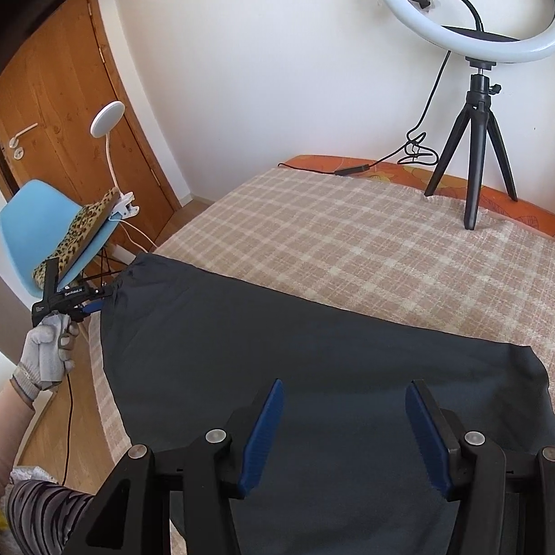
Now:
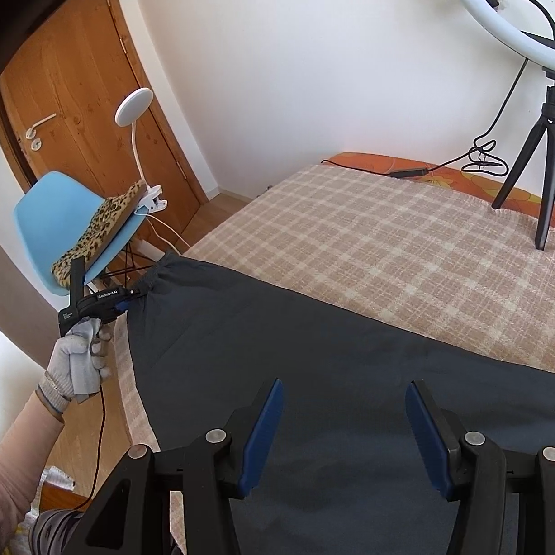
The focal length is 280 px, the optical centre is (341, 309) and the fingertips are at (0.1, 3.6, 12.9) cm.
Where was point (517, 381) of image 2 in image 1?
[427, 345]
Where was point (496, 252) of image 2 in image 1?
[422, 233]
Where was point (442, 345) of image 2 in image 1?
[356, 315]
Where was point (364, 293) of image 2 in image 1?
[293, 276]
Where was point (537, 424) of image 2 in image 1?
[452, 386]
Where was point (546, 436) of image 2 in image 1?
[463, 397]
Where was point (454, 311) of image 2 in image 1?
[372, 287]
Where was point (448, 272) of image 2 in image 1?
[371, 254]
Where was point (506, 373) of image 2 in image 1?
[415, 337]
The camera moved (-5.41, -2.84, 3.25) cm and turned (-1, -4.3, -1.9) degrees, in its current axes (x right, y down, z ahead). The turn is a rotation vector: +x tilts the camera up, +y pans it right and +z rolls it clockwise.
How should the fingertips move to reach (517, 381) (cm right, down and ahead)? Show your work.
In image 1: (427, 345)
Lens distortion: too large to triangulate
Estimated depth ≈ 17.9 cm
Right of the camera ≈ 13.6 cm
Down from the camera ≈ 5.5 cm
From the fingertips = (right, down, depth) - fingertips = (13.6, 5.5, 17.9) - (0.1, 3.6, 12.9) = (13.5, 1.9, 5.0) cm
Between the fingers? no
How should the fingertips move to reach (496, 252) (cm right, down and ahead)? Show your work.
In image 1: (422, 233)
Lens distortion: too large to triangulate
Estimated depth ≈ 28.5 cm
Right of the camera ≈ 18.2 cm
Down from the camera ≈ -6.7 cm
From the fingertips = (right, down, depth) - fingertips = (18.2, -6.7, 28.5) - (0.1, 3.6, 12.9) = (18.1, -10.3, 15.6) cm
Between the fingers? no
